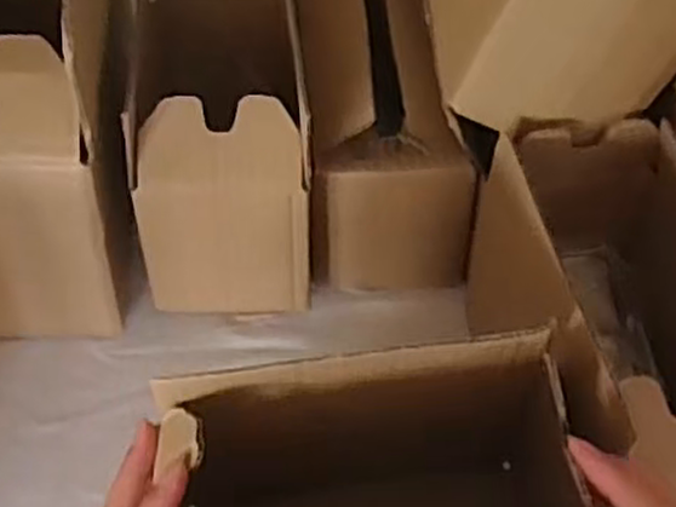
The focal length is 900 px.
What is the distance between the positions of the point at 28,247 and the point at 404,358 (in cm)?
22.6

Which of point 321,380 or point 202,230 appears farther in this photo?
point 202,230

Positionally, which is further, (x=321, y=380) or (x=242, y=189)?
(x=242, y=189)

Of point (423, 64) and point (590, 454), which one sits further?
point (423, 64)

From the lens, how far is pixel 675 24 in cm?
41.1

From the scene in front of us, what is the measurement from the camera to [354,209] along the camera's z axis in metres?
0.521

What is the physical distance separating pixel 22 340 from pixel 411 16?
1.016 ft

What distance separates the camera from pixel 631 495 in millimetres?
329

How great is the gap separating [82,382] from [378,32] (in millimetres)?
274

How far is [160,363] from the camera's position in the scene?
55.6 centimetres

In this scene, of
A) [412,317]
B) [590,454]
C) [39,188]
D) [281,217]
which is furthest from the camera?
[412,317]

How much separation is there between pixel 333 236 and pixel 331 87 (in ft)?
0.300

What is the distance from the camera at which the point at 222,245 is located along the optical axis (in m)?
0.512

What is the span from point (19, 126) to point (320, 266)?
0.205m

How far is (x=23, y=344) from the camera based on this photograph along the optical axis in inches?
21.73

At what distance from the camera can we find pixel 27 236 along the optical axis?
1.554 feet

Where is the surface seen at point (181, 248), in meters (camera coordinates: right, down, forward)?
(-0.090, -0.003, 0.514)

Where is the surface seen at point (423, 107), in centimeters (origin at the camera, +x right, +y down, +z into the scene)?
(4.7, -8.1, 49.5)

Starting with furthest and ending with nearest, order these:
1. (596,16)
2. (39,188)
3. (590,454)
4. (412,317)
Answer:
(412,317)
(39,188)
(596,16)
(590,454)

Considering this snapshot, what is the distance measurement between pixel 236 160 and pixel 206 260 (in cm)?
7.1

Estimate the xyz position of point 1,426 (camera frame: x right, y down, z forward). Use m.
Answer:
(-0.192, 0.099, 0.513)

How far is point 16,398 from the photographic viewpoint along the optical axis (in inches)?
20.71

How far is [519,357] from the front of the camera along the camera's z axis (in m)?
0.376
